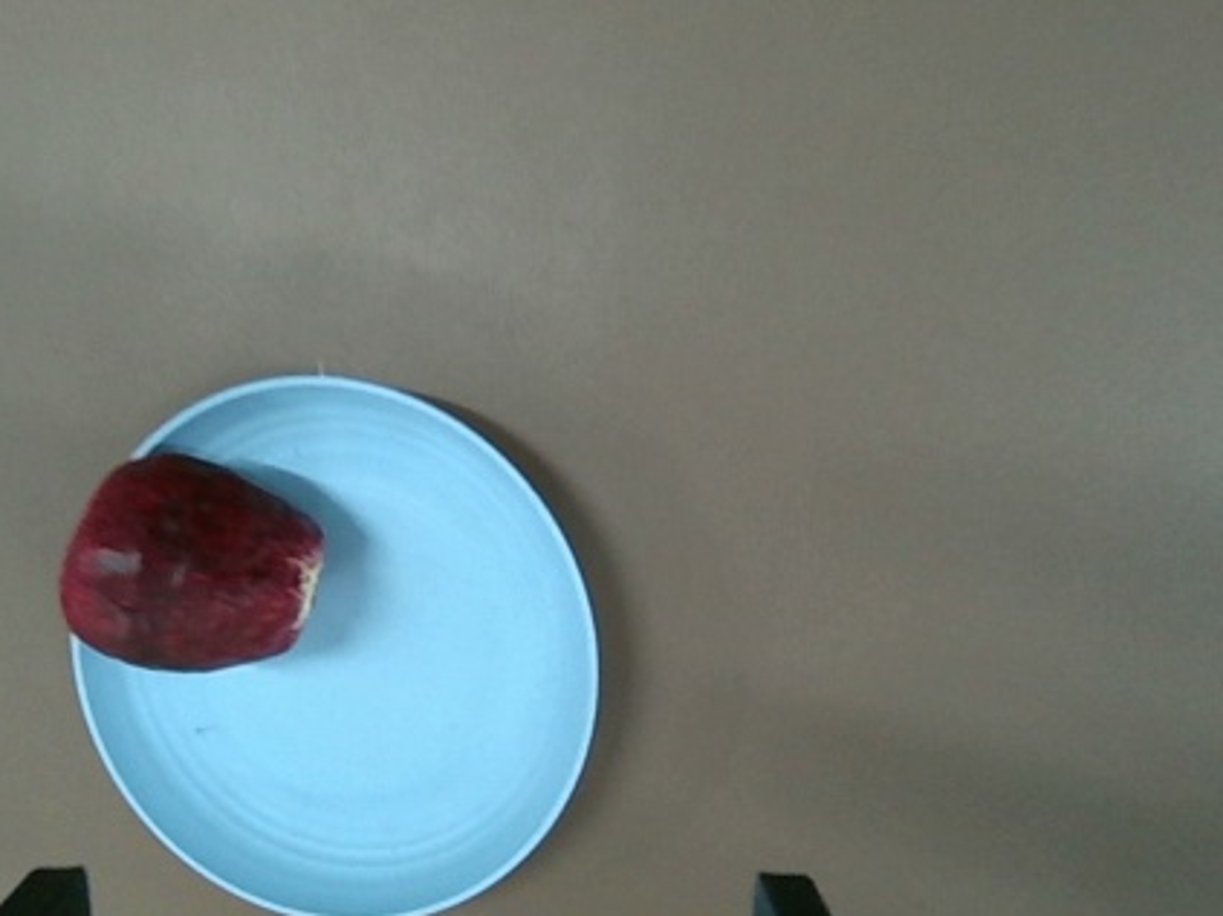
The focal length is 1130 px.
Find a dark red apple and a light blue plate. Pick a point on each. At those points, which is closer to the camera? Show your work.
Dark red apple: pixel (198, 567), depth ≈ 36.3 cm
Light blue plate: pixel (484, 796), depth ≈ 40.3 cm
Compare the depths: 36.3 < 40.3
Answer: dark red apple
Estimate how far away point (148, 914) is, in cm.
46.0
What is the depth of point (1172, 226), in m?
0.336
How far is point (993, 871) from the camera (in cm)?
37.6
